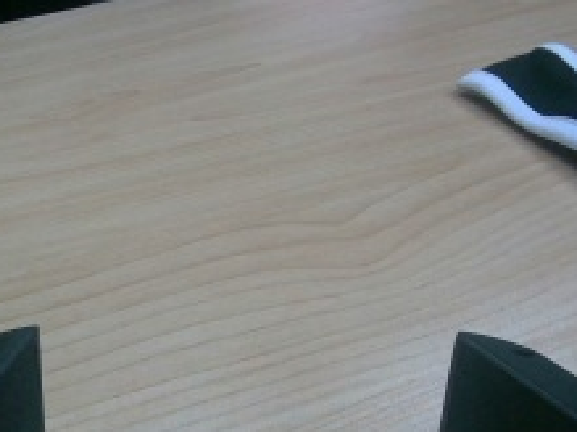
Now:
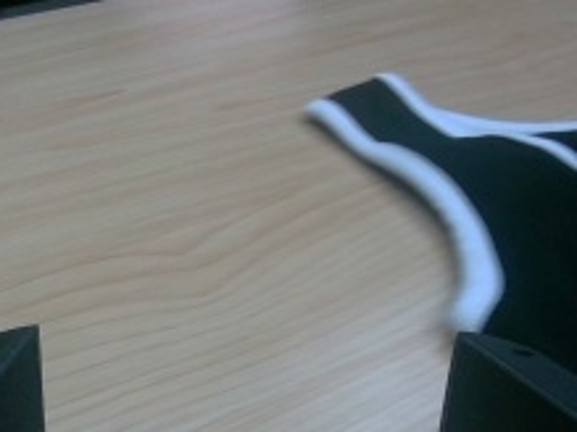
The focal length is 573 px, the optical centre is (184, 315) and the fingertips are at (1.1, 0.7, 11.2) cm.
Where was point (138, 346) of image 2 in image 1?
[301, 312]
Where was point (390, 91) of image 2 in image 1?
[557, 62]
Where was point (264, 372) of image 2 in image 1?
[440, 344]
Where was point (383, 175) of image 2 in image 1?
[554, 149]
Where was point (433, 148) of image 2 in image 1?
out of view
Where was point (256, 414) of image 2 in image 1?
[434, 386]
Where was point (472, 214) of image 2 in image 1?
out of view
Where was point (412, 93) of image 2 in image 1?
out of view
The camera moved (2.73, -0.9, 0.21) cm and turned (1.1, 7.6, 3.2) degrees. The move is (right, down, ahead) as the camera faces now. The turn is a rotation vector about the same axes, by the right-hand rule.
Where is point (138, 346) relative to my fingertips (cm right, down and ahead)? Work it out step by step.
Same point in image 1: (301, 312)
Lens distortion: small
Without the rotation = (301, 312) rotated by (-1.1, -7.6, -3.2) degrees = (223, 319)
Shift in x = 223 - 138 = 85 px
Pixels from centre = 223 - 184 = 39 px
Depth = (focal length * move right - pixels from centre * move ahead) / shift = (573 * 2.73 - 39 * 0.21) / 85 = (1564.29 - 8.19) / 85 = 1556.1 / 85 = 18.3 cm
Right of the camera = (x - centre x) * depth / focal length = (138 - 184) * 18.3 / 573 = -1.5 cm
Down from the camera = (y - centre y) * depth / focal length = (346 - 315) * 18.3 / 573 = 1.0 cm
Offset = (right, down, depth) - fingertips = (-1.5, 1.0, 18.3) - (1.1, 0.7, 11.2) = (-2.6, 0.3, 7.1) cm
Would closing now pinch that exact spot? no
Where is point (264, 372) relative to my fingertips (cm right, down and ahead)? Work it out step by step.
Same point in image 1: (440, 344)
Lens distortion: small
Without the rotation = (440, 344) rotated by (-1.1, -7.6, -3.2) degrees = (355, 342)
Shift in x = 355 - 264 = 91 px
Pixels from centre = 355 - 184 = 171 px
Depth = (focal length * move right - pixels from centre * move ahead) / shift = (573 * 2.73 - 171 * 0.21) / 91 = (1564.29 - 35.91) / 91 = 1528.38 / 91 = 16.8 cm
Right of the camera = (x - centre x) * depth / focal length = (264 - 184) * 16.8 / 573 = 2.3 cm
Down from the camera = (y - centre y) * depth / focal length = (372 - 315) * 16.8 / 573 = 1.7 cm
Offset = (right, down, depth) - fingertips = (2.3, 1.7, 16.8) - (1.1, 0.7, 11.2) = (1.2, 1.0, 5.6) cm
Would closing now pinch that exact spot? no
